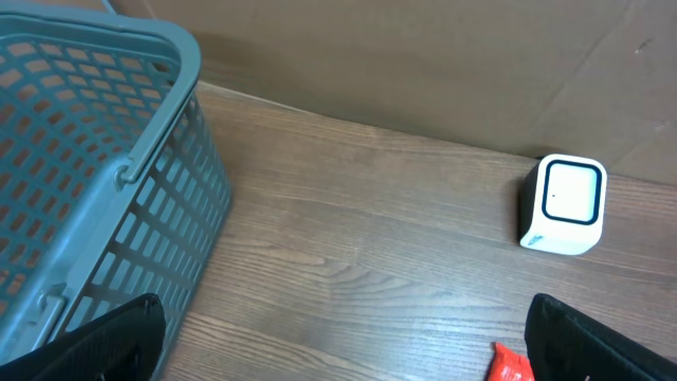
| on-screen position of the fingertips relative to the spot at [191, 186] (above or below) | below |
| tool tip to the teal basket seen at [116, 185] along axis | 0.18 meters |
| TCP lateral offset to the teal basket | 0.18 meters left |
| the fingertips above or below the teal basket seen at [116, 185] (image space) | below |
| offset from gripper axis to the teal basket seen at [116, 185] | 0.18 meters left, 0.05 meters down |
